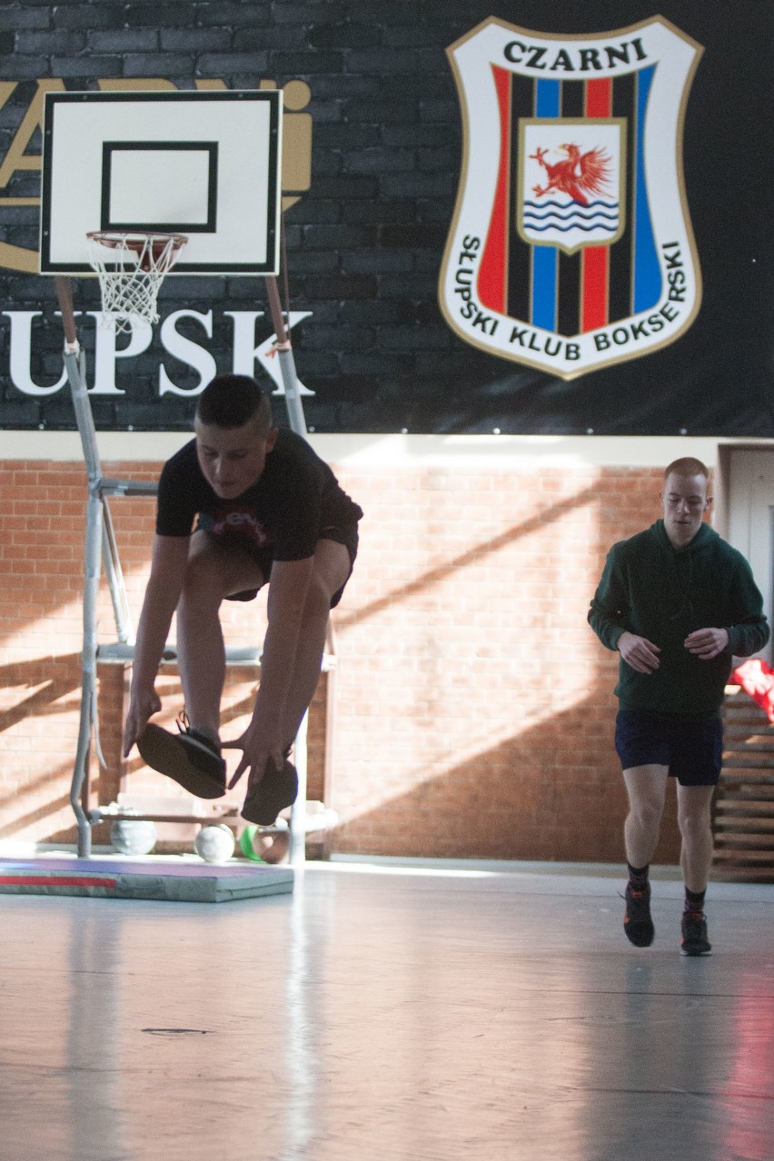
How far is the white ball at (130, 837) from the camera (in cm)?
1547.5
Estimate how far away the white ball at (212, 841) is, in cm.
1500.3
